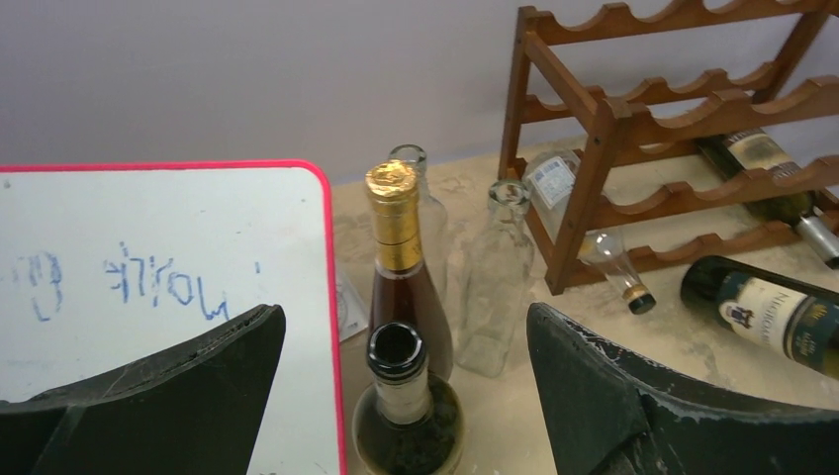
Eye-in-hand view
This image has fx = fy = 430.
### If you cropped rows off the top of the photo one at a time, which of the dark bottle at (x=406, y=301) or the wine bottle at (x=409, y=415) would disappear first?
The dark bottle.

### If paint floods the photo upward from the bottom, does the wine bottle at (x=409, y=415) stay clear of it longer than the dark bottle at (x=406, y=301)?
No.

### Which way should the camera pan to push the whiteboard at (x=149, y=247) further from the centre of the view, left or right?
Right.

